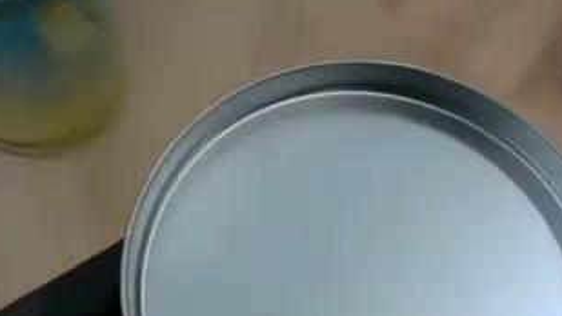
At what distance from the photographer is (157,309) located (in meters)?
0.082

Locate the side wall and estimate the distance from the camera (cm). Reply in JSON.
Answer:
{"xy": [40, 64], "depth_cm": 18.7}

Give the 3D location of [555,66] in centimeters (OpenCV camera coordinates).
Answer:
(24.3, -8.1, 50.5)

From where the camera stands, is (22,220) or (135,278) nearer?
(135,278)

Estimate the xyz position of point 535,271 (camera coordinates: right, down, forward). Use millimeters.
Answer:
(38, 17, 85)

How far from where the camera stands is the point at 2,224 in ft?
1.207

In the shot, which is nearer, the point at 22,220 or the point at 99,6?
the point at 99,6

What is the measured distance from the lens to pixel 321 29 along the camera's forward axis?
294 mm

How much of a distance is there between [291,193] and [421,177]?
2.0cm

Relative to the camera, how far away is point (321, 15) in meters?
0.298

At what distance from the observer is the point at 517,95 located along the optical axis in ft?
1.587

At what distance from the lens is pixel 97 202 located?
0.782 ft

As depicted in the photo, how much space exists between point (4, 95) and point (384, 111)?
14.9 cm

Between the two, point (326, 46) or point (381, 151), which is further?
point (326, 46)

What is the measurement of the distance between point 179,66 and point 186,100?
0.018m

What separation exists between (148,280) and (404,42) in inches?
17.12

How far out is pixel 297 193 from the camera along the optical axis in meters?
0.090

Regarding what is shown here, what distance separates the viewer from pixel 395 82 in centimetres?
9.5
